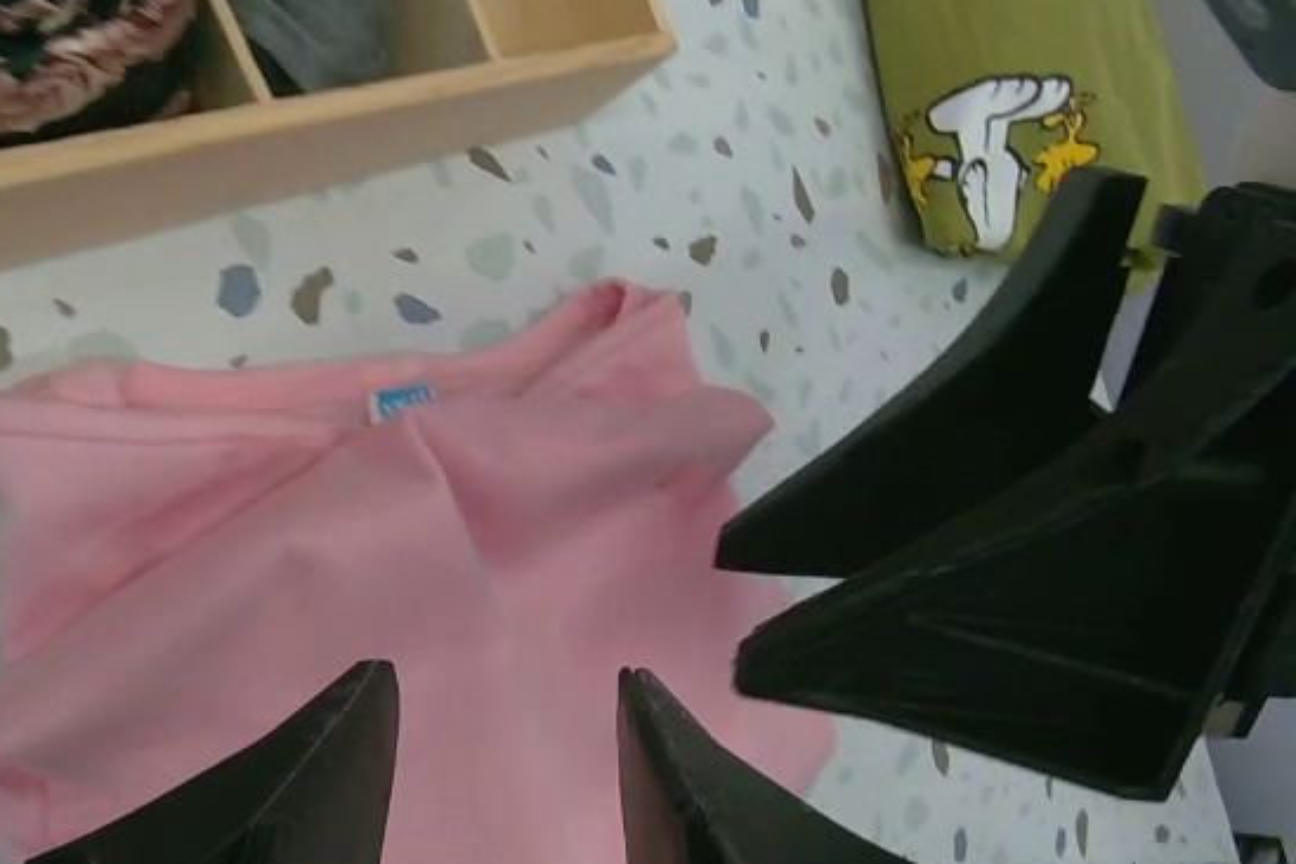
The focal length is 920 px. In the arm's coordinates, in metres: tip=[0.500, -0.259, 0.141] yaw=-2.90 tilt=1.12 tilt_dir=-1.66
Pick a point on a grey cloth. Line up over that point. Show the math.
Grey cloth: at (312, 12)
Spot straight below the gripper: (297, 683)
Offset right in the image ~ -0.012 m
Offset up in the image ~ 0.169 m
Image right, in the arm's axes = (cos(yaw), sin(yaw)) = (cos(-2.90), sin(-2.90)) = (-0.971, -0.239)
Image up, in the arm's axes = (-sin(yaw), cos(yaw)) = (0.239, -0.971)
Move = offset right * image right + offset up * image up = -0.012 * (-0.971, -0.239) + 0.169 * (0.239, -0.971) = (0.052, -0.161) m
Goal = tip + move = (0.500, -0.259) + (0.052, -0.161) = (0.552, -0.420) m
Distance to move = sqrt(0.052**2 + (-0.161)**2) = 0.169 m
Lined up before the move (within 0.02 m)? 0.169 >= 0.02, so no
